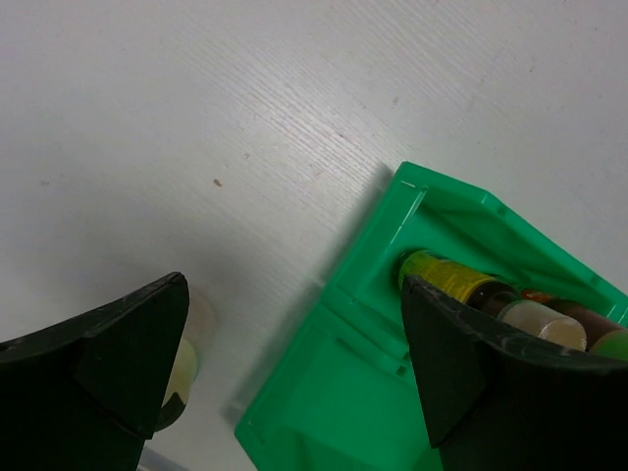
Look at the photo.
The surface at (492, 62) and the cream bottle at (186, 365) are 13 inches apart.
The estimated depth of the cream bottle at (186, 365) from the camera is 9 inches.
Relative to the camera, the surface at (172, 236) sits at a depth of 11 inches.
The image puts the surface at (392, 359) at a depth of 10 inches.
